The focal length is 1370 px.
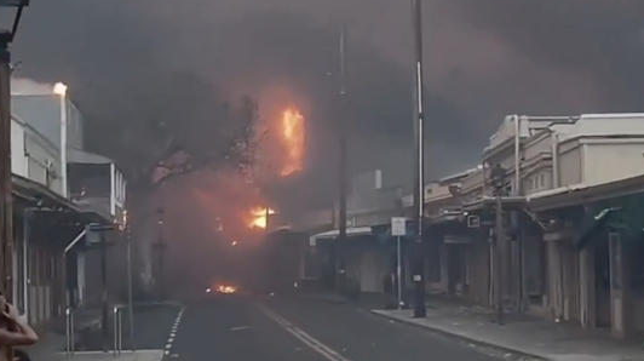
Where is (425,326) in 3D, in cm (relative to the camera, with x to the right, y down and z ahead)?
(295, 416, 3907)

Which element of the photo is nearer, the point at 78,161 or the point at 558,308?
the point at 558,308

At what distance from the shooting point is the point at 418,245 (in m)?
43.5

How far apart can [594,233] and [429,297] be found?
95.5 feet

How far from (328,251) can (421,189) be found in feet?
111

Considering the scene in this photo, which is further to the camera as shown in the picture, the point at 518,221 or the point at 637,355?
the point at 518,221

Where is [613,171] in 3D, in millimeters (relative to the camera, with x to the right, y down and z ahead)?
(8588, -267, 40511)

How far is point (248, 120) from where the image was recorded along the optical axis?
242 ft

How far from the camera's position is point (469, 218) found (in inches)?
1663

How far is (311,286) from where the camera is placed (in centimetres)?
7946

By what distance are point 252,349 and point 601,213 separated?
8.23 meters

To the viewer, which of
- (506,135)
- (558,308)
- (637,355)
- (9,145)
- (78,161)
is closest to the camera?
(9,145)

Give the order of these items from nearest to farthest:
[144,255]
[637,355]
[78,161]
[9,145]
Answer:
[9,145]
[637,355]
[78,161]
[144,255]

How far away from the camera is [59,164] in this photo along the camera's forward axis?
52257mm

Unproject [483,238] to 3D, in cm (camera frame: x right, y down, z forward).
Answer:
(598, 213, 5073)

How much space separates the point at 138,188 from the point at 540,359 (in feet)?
168

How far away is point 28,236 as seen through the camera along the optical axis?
114ft

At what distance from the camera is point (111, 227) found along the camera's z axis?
136 feet

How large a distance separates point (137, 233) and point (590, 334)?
43.8m

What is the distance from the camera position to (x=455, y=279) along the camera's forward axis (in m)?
58.3

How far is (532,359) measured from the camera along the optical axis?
1023 inches

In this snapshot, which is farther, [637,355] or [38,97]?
[38,97]

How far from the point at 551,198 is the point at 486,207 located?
22.2 ft
